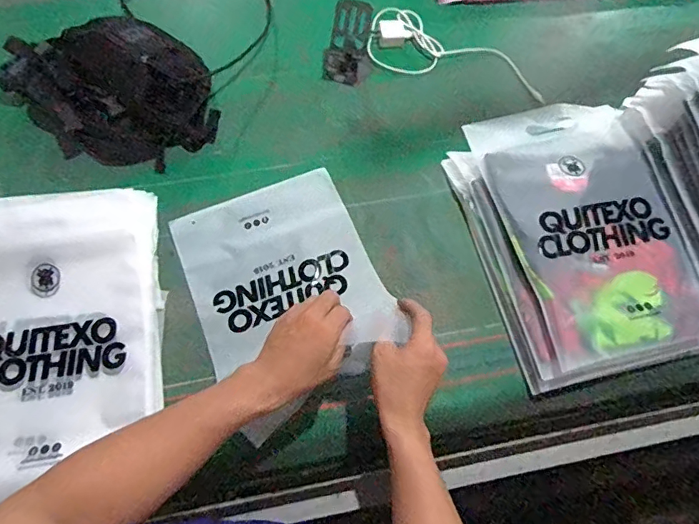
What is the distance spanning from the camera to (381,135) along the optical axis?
2.590 feet

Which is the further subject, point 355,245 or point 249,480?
point 355,245

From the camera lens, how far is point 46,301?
60.4 centimetres

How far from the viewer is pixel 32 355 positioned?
22.92 inches

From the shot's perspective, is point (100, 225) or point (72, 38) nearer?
point (100, 225)

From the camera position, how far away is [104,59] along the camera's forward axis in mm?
743

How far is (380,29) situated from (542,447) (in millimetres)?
701

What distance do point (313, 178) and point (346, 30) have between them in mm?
245

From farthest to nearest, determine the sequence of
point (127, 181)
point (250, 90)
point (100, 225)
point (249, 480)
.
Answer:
point (250, 90), point (127, 181), point (100, 225), point (249, 480)

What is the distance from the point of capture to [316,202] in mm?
717

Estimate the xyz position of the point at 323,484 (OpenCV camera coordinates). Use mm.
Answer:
(-33, 272, 581)

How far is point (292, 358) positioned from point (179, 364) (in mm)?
210

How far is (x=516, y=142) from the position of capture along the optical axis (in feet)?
2.313

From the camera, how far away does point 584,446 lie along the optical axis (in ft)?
2.031

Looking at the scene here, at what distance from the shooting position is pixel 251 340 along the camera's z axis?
24.77 inches

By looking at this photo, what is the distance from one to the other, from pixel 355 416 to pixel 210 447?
0.207m

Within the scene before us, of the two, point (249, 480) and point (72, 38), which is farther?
point (72, 38)

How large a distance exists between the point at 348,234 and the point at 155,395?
1.108 feet

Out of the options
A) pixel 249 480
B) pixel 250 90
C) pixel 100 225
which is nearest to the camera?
pixel 249 480

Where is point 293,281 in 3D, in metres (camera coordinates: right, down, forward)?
(-0.079, 0.028, 0.670)

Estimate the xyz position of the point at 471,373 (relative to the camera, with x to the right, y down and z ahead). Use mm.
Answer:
(161, 149, 647)

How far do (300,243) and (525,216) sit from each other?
0.311m

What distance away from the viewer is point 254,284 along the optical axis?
2.184ft
